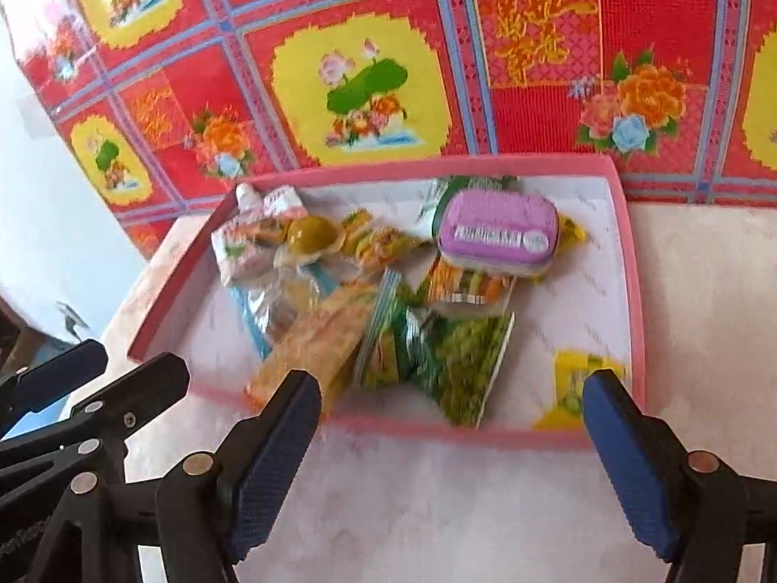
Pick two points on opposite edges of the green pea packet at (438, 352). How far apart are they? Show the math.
True span ≈ 6.2 cm
Opposite edges: (368, 326), (496, 374)
Apparent span = √((496 − 368)² + (374 − 326)²) = 137 px
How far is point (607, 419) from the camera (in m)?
0.09
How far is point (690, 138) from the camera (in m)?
0.23
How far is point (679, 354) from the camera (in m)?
0.19
